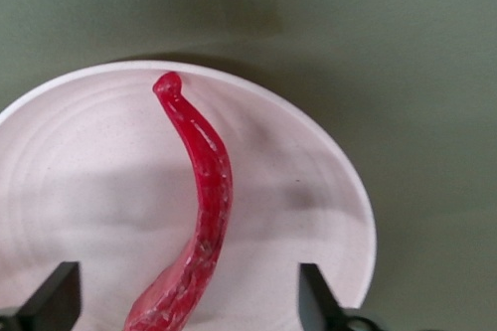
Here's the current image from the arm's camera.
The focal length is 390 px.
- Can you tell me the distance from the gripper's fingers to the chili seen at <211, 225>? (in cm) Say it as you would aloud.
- Two centimetres
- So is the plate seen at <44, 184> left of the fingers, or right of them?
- Left
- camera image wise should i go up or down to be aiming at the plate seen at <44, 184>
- Up
